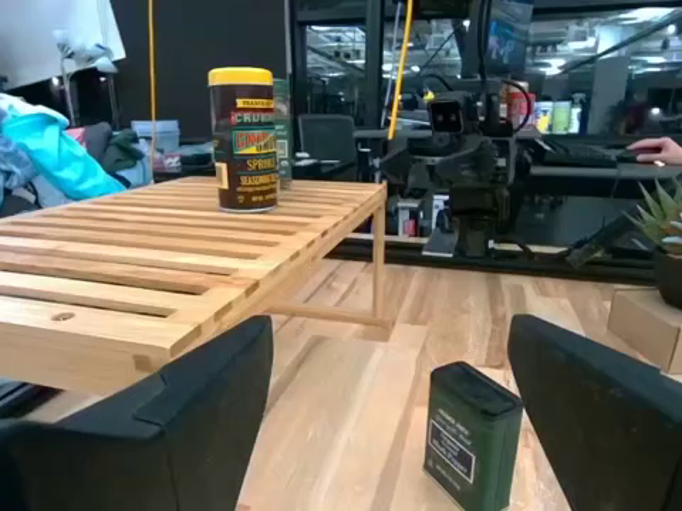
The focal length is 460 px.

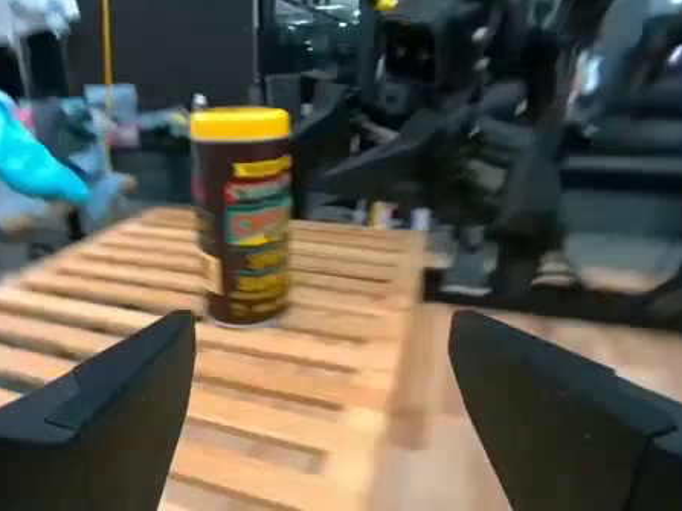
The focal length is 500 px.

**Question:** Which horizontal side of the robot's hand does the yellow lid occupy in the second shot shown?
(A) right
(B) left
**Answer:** B

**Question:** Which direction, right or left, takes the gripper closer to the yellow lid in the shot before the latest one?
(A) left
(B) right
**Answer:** A

